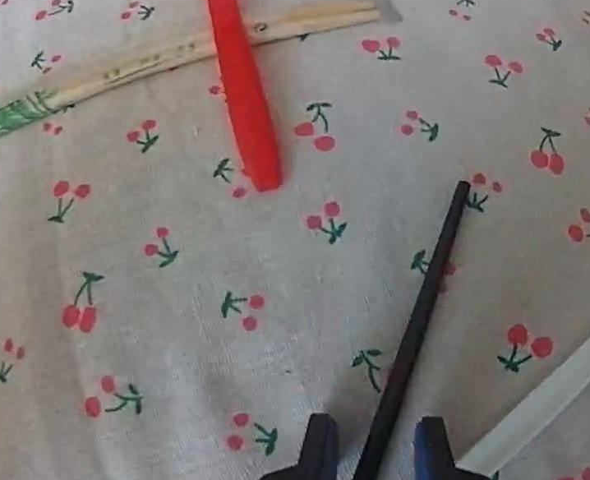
Tell me the distance between the camera and the red spoon at (232, 30).
Looks like 15.5 centimetres.
Has the cherry-print tablecloth at (149, 317) got more than 20 centimetres of space between it and the camera? Answer yes or no.
no
State how much farther from the camera point (211, 62) is than the black chopstick at (396, 366).
Point (211, 62) is farther by 3.7 centimetres.
Tell me how far into the scene point (219, 221) sits, measured from the camera.
The depth is 14.1 centimetres.
